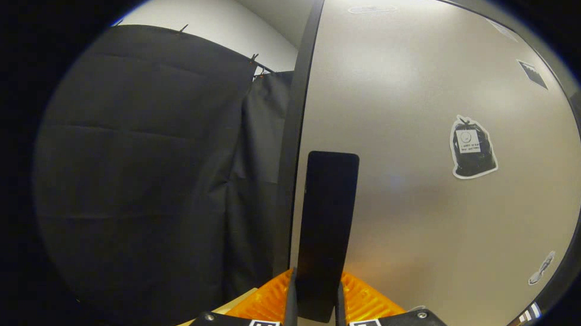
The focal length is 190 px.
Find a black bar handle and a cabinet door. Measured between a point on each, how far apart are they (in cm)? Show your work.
Black bar handle: at (329, 217), depth ≈ 11.8 cm
Cabinet door: at (410, 205), depth ≈ 13.7 cm
Offset in the image plane ≈ 6.7 cm
Depth offset = 13.7 - 11.8 = 1.9 cm
Total distance = √(offset in the image plane² + depth offset²) = √(6.7² + 1.9²) = 7.0 cm
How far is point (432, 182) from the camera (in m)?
0.130
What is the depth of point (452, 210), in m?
0.124
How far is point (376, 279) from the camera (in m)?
0.146
